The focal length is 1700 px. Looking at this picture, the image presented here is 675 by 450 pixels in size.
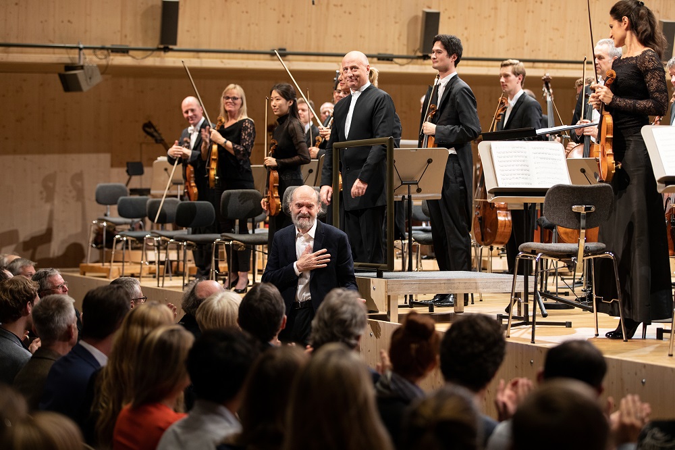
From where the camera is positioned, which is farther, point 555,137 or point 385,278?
point 555,137

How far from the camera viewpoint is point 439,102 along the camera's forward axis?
1245 centimetres

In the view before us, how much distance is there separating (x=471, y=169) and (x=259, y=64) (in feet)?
32.2

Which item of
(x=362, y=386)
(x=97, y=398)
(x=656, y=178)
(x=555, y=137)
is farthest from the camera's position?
(x=555, y=137)

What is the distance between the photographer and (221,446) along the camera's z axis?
177 inches

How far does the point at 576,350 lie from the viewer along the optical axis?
4.82 metres

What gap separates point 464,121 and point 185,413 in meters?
6.93

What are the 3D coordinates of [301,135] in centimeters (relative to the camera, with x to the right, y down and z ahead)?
(-29, -72, 1362)

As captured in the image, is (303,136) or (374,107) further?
(303,136)

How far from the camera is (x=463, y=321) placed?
205 inches

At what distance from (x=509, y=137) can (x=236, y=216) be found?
310 cm

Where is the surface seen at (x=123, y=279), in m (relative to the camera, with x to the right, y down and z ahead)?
(-1.10, 0.28, 8.72)

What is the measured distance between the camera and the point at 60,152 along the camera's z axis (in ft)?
79.6

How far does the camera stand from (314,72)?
889 inches

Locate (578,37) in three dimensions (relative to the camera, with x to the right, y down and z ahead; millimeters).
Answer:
(3353, -2603, 23594)

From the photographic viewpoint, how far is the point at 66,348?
7121 millimetres

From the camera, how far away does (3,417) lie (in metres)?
3.73

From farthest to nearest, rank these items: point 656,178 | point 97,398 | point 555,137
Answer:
point 555,137, point 656,178, point 97,398

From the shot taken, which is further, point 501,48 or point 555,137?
point 501,48

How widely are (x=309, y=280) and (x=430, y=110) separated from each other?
2933mm

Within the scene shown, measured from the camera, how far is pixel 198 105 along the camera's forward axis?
53.7ft

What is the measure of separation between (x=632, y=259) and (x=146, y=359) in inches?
184

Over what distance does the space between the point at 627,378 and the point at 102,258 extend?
1489 centimetres
